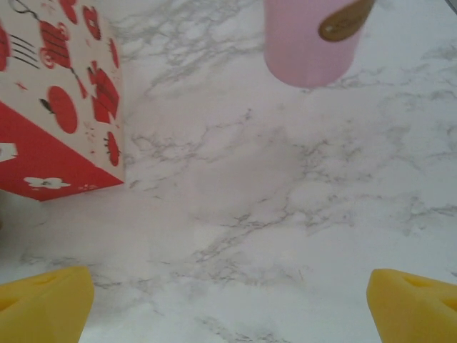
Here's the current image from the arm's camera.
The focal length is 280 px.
- Up or down from the gripper's aim in the wrist cam: how far to the pink holder located at [308, 39]? No need to be exact.
- Around 8 cm up, I think.
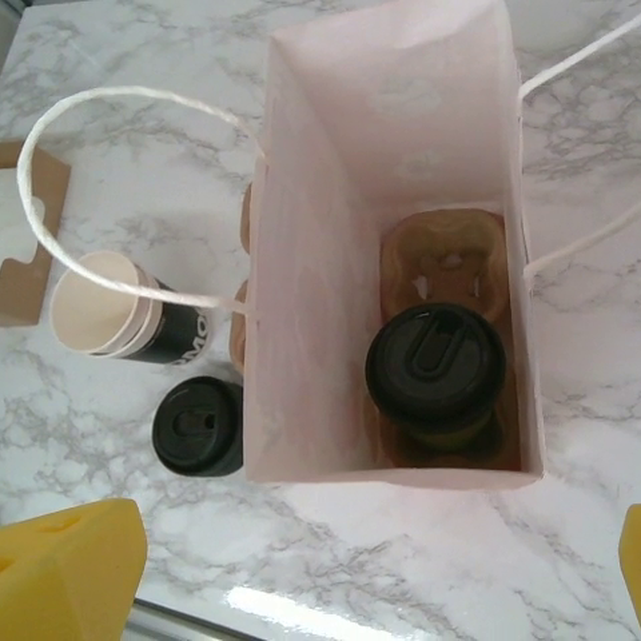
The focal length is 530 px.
- Up or down from the gripper's aim in the wrist cam: how far to the paper bag located at [393, 147]? No need to be exact.
- Around 3 cm up, I think.
